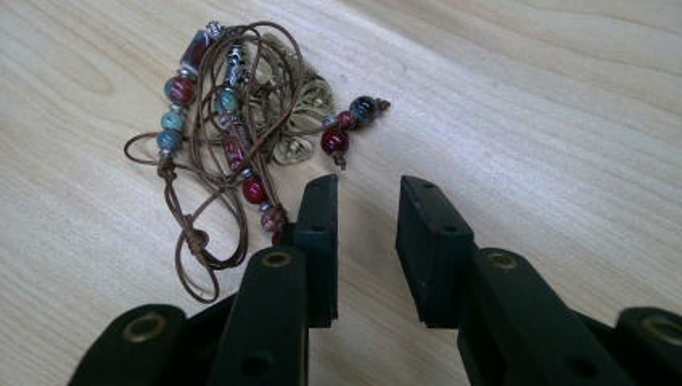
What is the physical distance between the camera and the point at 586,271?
0.119 meters

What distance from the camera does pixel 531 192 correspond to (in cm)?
12.2

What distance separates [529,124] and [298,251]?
0.100 m

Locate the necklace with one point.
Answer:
(229, 121)

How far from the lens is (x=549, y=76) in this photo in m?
0.127

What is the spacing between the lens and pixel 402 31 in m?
0.130

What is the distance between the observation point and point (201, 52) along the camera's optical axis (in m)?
0.123

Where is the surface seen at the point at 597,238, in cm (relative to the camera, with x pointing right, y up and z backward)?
(8.9, -1.6, -12.0)

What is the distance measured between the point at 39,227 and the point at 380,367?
130mm

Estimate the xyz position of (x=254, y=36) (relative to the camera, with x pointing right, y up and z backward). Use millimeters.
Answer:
(-31, 57, -127)

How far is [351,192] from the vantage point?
12.4 cm

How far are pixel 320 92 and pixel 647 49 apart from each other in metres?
0.120

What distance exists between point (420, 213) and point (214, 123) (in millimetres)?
77

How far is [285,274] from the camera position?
6.7 centimetres

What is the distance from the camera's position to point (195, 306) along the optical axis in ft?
0.393
